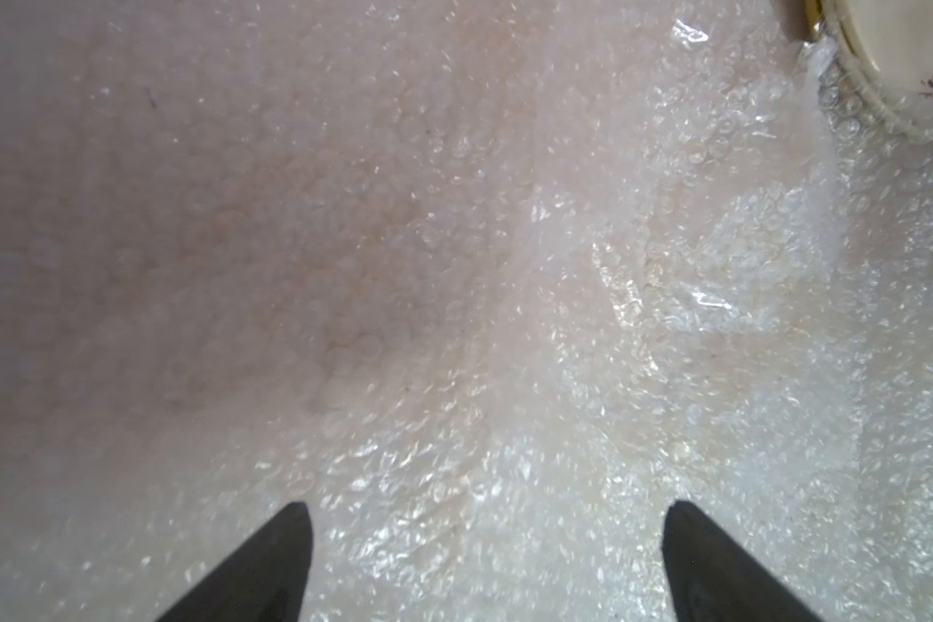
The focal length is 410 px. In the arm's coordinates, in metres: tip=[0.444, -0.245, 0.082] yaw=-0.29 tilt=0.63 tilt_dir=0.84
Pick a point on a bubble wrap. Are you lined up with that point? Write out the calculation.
Bubble wrap: pixel (451, 241)
Going straight down, the gripper lands at: (437, 453)
Offset right in the image: about 0.004 m
Offset up in the image: about 0.076 m
Image right, in the arm's axes = (cos(yaw), sin(yaw)) = (cos(-0.29), sin(-0.29)) = (0.958, -0.286)
Image up, in the arm's axes = (-sin(yaw), cos(yaw)) = (0.286, 0.958)
Move = offset right * image right + offset up * image up = 0.004 * (0.958, -0.286) + 0.076 * (0.286, 0.958) = (0.026, 0.072) m
New position = tip + move = (0.444, -0.245) + (0.026, 0.072) = (0.470, -0.173) m
Length of the move = sqrt(0.026^2 + 0.072^2) = 0.077 m
Lined up (within 0.02 m)? 0.077 >= 0.02, so no
